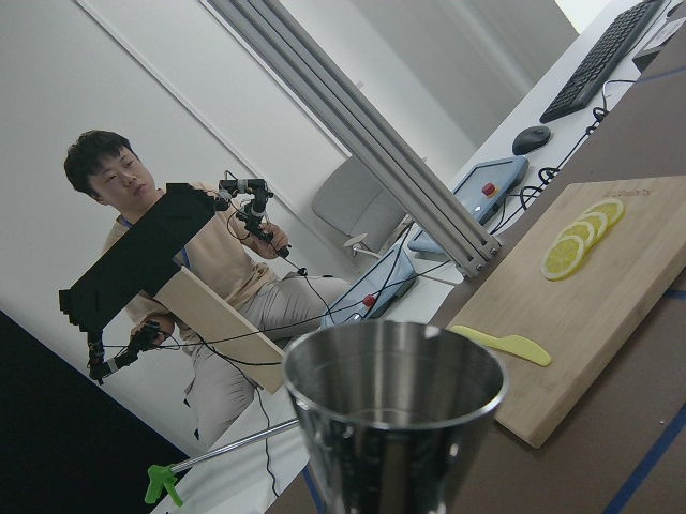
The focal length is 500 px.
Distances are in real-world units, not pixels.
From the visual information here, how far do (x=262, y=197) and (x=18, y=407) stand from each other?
1726 mm

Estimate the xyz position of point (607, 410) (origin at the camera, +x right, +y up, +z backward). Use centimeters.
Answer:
(21.9, -12.6, -41.4)

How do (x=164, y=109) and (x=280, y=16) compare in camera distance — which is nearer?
(x=280, y=16)

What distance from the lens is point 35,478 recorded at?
2224mm

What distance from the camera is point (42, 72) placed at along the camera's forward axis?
2.235 meters

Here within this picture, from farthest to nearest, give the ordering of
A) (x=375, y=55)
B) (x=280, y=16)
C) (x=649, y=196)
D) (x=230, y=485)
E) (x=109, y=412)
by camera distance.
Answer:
(x=375, y=55), (x=109, y=412), (x=230, y=485), (x=280, y=16), (x=649, y=196)

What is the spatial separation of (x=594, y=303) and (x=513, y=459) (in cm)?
17.1

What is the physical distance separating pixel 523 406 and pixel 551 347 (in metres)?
0.068

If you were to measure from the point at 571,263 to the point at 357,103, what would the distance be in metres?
0.335

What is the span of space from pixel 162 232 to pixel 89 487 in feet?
5.673

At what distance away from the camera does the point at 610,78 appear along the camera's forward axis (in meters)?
1.174

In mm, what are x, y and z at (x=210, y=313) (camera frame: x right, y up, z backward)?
(-334, -134, -1254)

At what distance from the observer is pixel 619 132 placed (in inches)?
28.86

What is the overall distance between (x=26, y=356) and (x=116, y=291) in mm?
1395

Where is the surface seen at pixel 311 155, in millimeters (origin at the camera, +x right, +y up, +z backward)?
(-171, 553, -2647)

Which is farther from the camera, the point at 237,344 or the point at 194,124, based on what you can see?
the point at 194,124

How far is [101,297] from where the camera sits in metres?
1.178

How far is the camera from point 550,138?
1.172 meters

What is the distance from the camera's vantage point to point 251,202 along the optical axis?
1.313 metres

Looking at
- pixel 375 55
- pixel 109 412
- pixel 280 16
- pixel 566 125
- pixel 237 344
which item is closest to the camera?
pixel 280 16

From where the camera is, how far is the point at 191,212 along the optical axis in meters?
1.218

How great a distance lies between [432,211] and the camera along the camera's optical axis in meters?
0.702

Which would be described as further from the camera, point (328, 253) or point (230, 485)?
point (328, 253)
